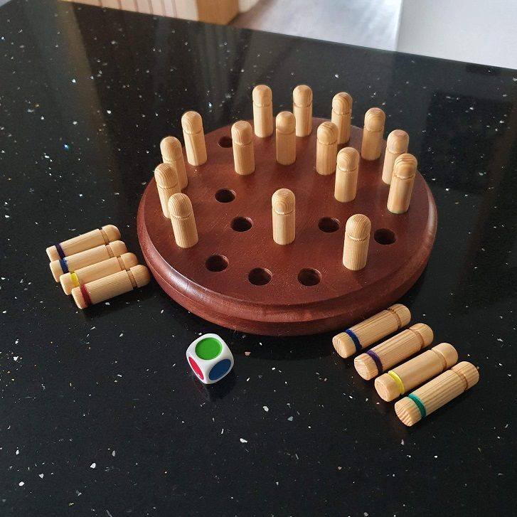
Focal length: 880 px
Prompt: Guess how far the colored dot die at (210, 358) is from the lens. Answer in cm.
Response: around 50.1 centimetres

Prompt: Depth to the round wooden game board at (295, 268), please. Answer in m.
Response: around 0.527 metres

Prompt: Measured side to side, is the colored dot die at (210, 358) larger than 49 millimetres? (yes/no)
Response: no

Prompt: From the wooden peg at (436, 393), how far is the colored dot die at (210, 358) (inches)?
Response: around 5.1 inches

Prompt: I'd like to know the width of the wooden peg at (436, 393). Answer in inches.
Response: around 0.6 inches

